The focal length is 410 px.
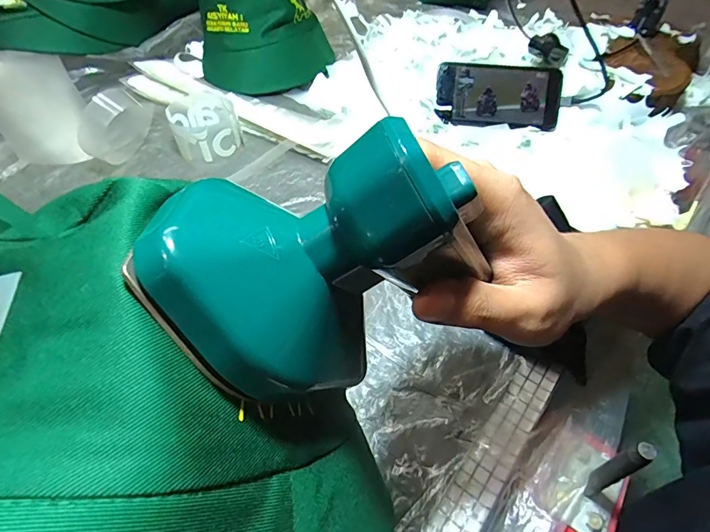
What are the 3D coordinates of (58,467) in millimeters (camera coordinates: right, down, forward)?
(-63, 43, 93)

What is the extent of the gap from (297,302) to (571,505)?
10.31 inches

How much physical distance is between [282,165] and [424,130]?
0.597 feet

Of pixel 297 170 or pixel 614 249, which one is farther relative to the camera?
pixel 297 170

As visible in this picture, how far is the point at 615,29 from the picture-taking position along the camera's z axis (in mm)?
618

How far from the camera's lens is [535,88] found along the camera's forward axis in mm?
517

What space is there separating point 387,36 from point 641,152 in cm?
40.9

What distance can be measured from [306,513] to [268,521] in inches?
0.68

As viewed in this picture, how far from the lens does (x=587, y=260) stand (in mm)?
216

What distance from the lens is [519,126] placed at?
532 mm

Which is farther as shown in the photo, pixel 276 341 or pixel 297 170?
pixel 297 170

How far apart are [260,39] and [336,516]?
588mm

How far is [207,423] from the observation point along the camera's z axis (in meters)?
0.110

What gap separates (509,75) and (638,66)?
20.9 centimetres

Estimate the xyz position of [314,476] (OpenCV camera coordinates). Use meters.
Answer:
(-0.013, 0.071, 0.141)

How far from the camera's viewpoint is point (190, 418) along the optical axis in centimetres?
10.8

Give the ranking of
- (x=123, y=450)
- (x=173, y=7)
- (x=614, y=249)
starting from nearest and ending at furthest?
(x=123, y=450) < (x=614, y=249) < (x=173, y=7)

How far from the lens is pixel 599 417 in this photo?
30.7cm

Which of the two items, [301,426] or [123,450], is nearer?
[123,450]

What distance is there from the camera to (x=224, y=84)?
0.597 metres

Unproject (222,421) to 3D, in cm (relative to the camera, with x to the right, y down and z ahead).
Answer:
(-3.5, 4.2, 11.5)

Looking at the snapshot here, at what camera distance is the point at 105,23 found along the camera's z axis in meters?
0.609

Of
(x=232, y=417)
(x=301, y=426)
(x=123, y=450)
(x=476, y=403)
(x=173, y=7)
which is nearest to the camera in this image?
(x=123, y=450)
